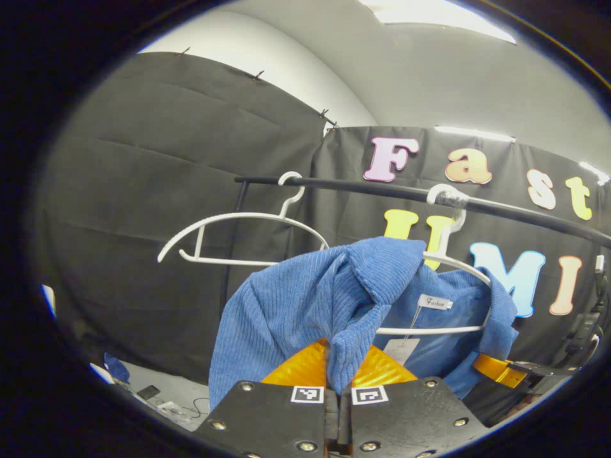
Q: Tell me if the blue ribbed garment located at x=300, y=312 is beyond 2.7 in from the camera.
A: yes
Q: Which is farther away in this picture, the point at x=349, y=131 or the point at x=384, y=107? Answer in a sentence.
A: In terms of distance to the camera, between the point at x=349, y=131 and the point at x=384, y=107 the larger belongs to the point at x=384, y=107.
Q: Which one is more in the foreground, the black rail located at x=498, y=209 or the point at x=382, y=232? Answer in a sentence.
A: Between the black rail located at x=498, y=209 and the point at x=382, y=232, the lens is nearest to the black rail located at x=498, y=209.
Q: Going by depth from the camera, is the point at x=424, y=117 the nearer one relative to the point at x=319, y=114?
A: no
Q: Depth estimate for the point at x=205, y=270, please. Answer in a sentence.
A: The point at x=205, y=270 lies at roughly 33.6 in from the camera.
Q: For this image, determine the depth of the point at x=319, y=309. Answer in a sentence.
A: The distance from the camera to the point at x=319, y=309 is 5.7 in.
